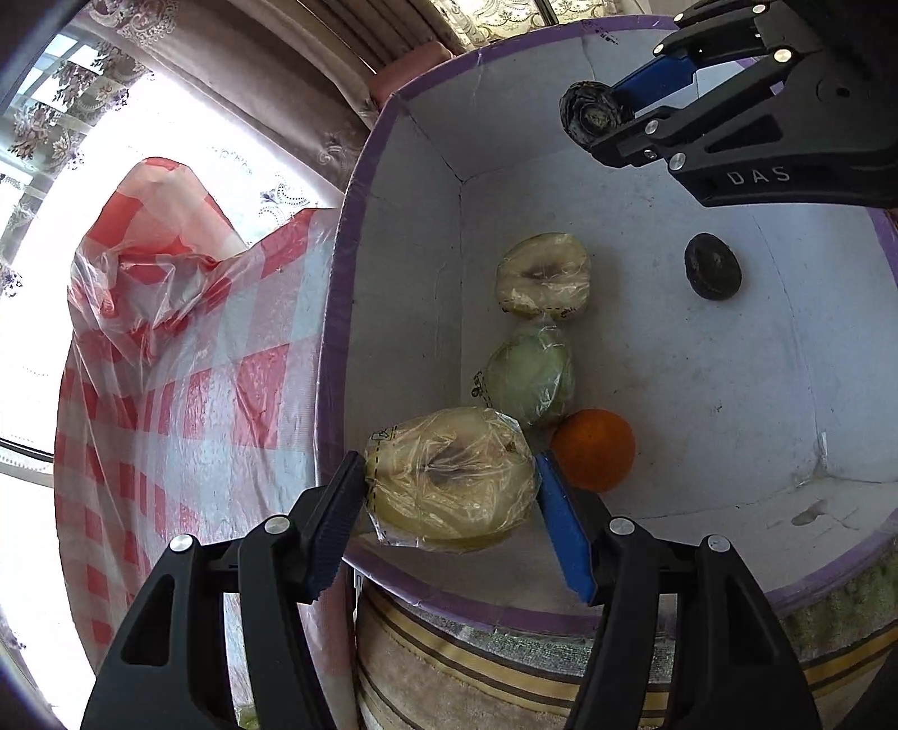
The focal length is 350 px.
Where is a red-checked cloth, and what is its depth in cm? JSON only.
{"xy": [185, 427], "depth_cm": 22.9}
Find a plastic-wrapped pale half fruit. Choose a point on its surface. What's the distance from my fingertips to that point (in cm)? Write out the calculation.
Where the fingertips would meet: at (450, 463), depth ≈ 13.1 cm
Plastic-wrapped pale half fruit: at (453, 475), depth ≈ 11.5 cm
Ahead = object depth − fingertip depth = 11.5 − 13.1 = -1.6 cm
Right of the fingertips ≈ 0.1 cm
Down from the fingertips ≈ 0.0 cm
Total distance = √(ahead² + right² + down²) = √((-1.6)² + 0.1² + 0.0²) = 1.6 cm
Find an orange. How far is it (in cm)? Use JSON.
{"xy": [594, 445], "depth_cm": 15.2}
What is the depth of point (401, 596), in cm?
9.4
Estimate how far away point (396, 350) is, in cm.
18.5
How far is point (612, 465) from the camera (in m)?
0.149
